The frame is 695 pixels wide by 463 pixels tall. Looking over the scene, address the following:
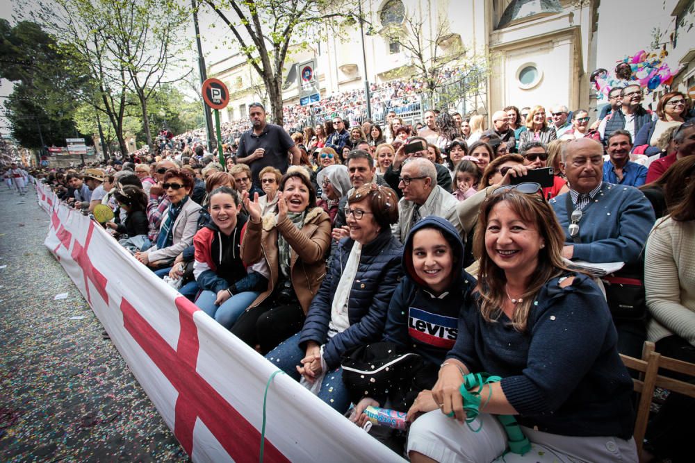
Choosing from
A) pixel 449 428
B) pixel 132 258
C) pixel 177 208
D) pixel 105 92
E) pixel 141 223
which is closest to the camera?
pixel 449 428

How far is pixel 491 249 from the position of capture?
4.96 feet

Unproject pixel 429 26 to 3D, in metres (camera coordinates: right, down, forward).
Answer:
(5.49, -13.83, 22.45)

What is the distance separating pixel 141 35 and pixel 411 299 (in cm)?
2274

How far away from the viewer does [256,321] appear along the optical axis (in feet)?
8.77

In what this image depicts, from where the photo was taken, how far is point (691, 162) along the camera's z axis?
6.51 feet

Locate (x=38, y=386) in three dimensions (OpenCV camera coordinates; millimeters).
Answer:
(-2596, 1302, 2807)

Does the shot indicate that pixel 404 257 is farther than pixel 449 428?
Yes

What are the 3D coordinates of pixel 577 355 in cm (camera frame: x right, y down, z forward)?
(83, 45, 121)

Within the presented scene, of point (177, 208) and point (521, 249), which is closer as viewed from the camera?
point (521, 249)

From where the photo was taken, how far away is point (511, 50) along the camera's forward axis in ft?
66.1

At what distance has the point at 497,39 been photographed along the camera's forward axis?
66.8ft

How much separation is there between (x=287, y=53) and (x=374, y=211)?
9.15m

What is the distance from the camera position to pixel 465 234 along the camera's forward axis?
9.33 ft

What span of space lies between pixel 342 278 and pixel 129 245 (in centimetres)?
396

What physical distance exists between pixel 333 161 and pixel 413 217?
252 centimetres

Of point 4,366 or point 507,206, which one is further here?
point 4,366

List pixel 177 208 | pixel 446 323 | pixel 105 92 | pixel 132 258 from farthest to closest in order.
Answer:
pixel 105 92, pixel 177 208, pixel 132 258, pixel 446 323

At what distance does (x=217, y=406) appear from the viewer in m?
1.66

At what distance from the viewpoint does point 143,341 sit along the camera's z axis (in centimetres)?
245

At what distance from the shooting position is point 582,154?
2375mm

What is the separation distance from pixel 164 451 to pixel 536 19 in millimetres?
24731

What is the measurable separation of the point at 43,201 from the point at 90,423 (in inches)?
609
